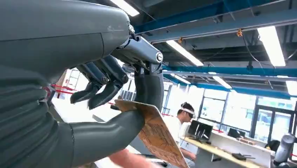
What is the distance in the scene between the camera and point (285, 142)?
1.19m
